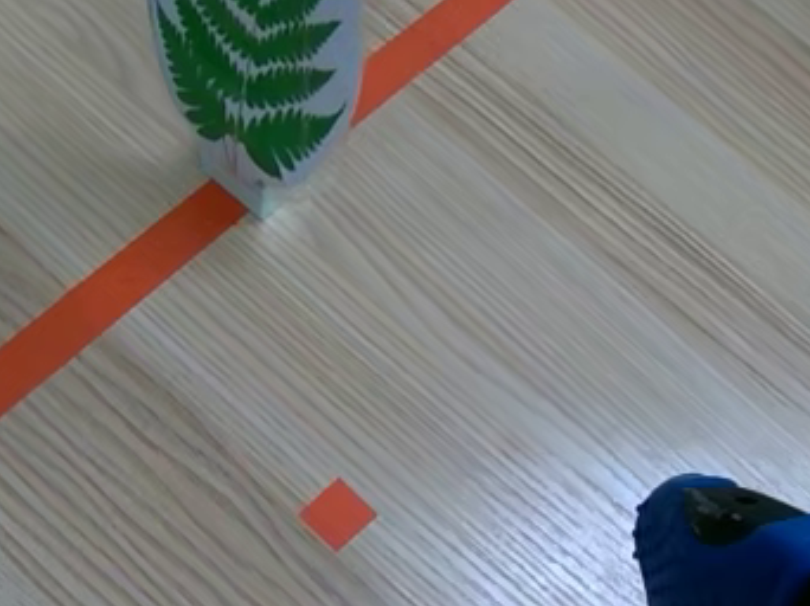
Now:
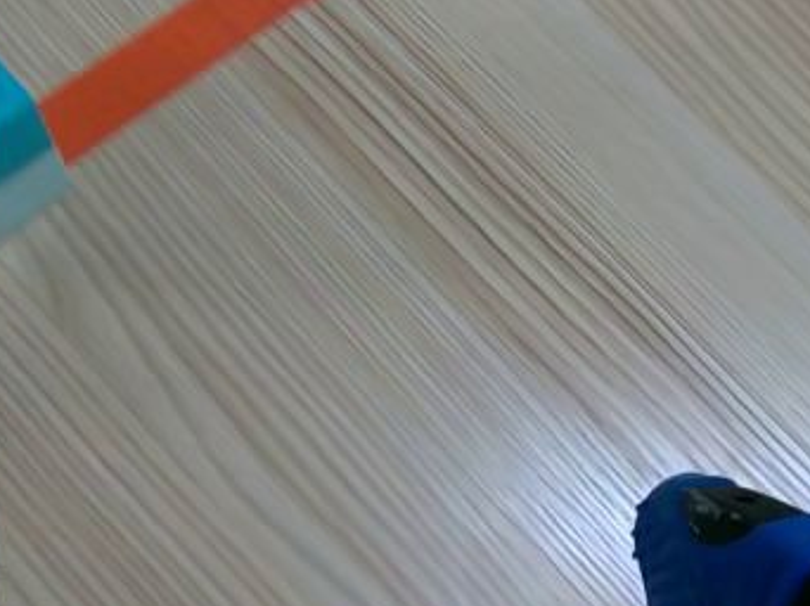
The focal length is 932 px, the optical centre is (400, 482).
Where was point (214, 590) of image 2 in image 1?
[449, 411]
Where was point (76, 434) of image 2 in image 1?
[347, 322]
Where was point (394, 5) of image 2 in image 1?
[497, 57]
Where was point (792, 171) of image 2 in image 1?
[755, 147]
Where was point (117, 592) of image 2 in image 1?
[389, 416]
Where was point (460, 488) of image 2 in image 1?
[588, 343]
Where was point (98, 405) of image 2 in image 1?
[357, 305]
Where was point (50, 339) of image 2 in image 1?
[320, 266]
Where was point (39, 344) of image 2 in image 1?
[313, 269]
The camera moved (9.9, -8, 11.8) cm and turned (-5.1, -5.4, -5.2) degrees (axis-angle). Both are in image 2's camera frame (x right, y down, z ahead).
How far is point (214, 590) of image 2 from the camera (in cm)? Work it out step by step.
In image 1: (449, 411)
Lens distortion: small
Without the rotation = (449, 411) rotated by (5.1, 5.4, 5.2) degrees = (549, 335)
Parallax in x = 549 - 214 = 335 px
Pixels from centre = 549 - 400 = 149 px
Depth = (focal length × move right - pixels from centre × move ahead) / parallax = (932 × 9.9 - 149 × 11.8) / 335 = (9226.8 - 1758.2) / 335 = 7468.6 / 335 = 22.3 cm
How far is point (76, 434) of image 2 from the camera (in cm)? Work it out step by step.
In image 1: (347, 322)
Lens distortion: small
Without the rotation = (347, 322) rotated by (5.1, 5.4, 5.2) degrees = (454, 235)
Parallax in x = 454 - 76 = 378 px
Pixels from centre = 454 - 400 = 54 px
Depth = (focal length × move right - pixels from centre × move ahead) / parallax = (932 × 9.9 - 54 × 11.8) / 378 = (9226.8 - 637.2) / 378 = 8589.6 / 378 = 22.7 cm
